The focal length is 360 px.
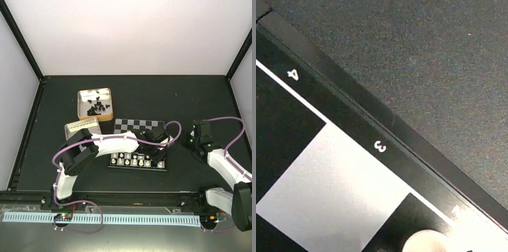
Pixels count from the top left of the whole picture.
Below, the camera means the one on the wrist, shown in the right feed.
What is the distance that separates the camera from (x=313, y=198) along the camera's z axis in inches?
4.11

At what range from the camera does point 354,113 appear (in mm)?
107

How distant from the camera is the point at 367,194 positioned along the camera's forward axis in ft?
0.348

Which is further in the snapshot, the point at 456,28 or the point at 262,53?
the point at 456,28

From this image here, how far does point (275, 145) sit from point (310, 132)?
1.0 cm

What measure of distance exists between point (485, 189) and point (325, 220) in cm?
5.8

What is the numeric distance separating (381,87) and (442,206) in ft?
0.147

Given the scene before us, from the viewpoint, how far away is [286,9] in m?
0.122

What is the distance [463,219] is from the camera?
0.109 metres

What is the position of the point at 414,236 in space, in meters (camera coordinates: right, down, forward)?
(0.010, 0.033, 0.106)

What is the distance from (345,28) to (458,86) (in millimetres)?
43

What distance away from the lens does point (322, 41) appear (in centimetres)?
12.2

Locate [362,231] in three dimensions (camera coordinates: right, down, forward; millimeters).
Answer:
(-6, 31, 105)

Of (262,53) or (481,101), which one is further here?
(481,101)

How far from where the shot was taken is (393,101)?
124 millimetres

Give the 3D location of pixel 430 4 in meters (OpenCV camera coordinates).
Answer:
(0.017, -0.042, 0.127)

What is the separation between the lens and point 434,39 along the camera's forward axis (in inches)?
4.98

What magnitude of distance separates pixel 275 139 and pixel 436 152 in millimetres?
47

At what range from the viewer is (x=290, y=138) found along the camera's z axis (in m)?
0.105

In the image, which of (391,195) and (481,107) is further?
(481,107)
